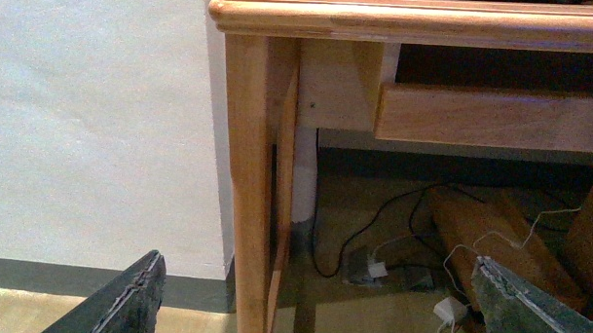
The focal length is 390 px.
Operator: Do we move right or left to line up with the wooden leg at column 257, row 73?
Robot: left
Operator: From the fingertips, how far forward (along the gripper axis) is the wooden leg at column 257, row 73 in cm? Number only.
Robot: 26.3
